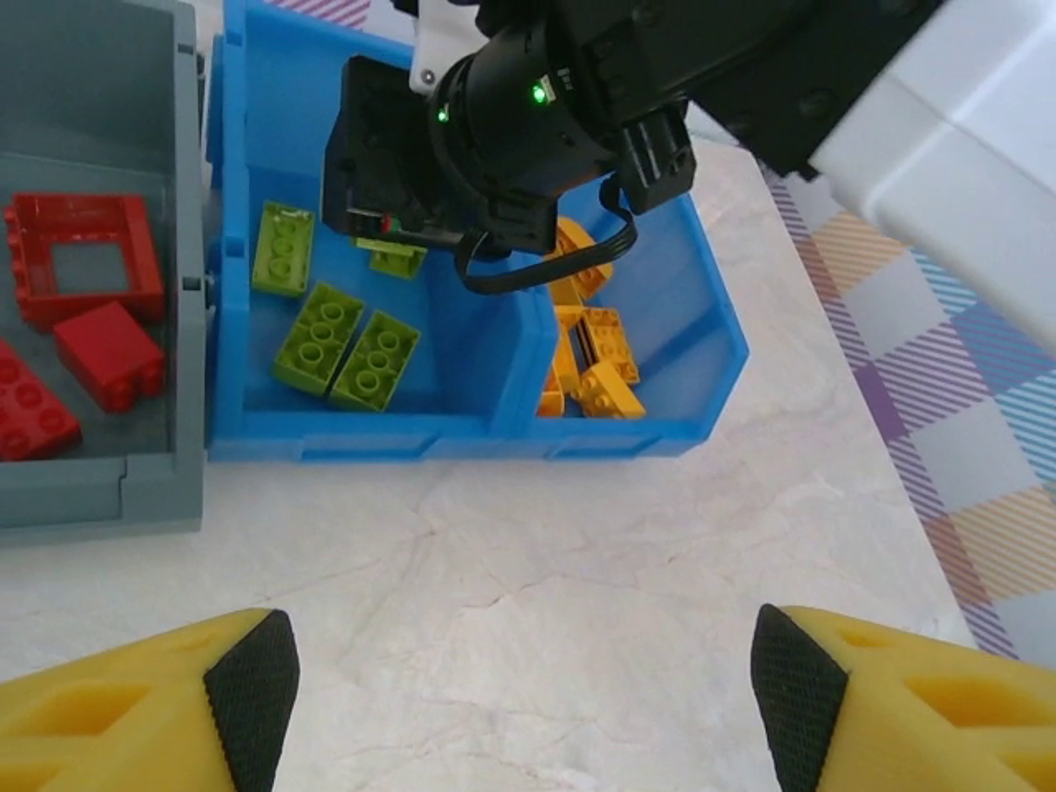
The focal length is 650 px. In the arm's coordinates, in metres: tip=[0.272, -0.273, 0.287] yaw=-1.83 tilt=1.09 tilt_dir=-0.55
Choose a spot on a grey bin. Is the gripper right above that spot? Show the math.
Grey bin: pixel (99, 485)
Going straight down, the gripper lands at: (247, 751)
Error right in the image ≈ -0.084 m
Error up in the image ≈ 0.090 m
Image right, in the arm's axes = (cos(yaw), sin(yaw)) = (cos(-1.83), sin(-1.83)) = (-0.256, -0.967)
Image up, in the arm's axes = (-sin(yaw), cos(yaw)) = (0.967, -0.256)
Move = error right * image right + error up * image up = -0.084 * (-0.256, -0.967) + 0.090 * (0.967, -0.256) = (0.109, 0.058) m
New position = tip + move = (0.272, -0.273) + (0.109, 0.058) = (0.381, -0.215) m
Distance to move = sqrt(0.109^2 + 0.058^2) = 0.123 m
Lined up (within 0.02 m)? 0.123 >= 0.02, so no
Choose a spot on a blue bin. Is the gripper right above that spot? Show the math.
Blue bin: pixel (480, 433)
Going straight down, the gripper lands at: (247, 751)
Error right in the image ≈ 0.083 m
Error up in the image ≈ 0.154 m
Image right, in the arm's axes = (cos(yaw), sin(yaw)) = (cos(-1.83), sin(-1.83)) = (-0.256, -0.967)
Image up, in the arm's axes = (-sin(yaw), cos(yaw)) = (0.967, -0.256)
Move = error right * image right + error up * image up = 0.083 * (-0.256, -0.967) + 0.154 * (0.967, -0.256) = (0.128, -0.120) m
New position = tip + move = (0.272, -0.273) + (0.128, -0.120) = (0.400, -0.393) m
Distance to move = sqrt(0.128^2 + (-0.120)^2) = 0.175 m
Lined up (within 0.02 m)? 0.175 >= 0.02, so no
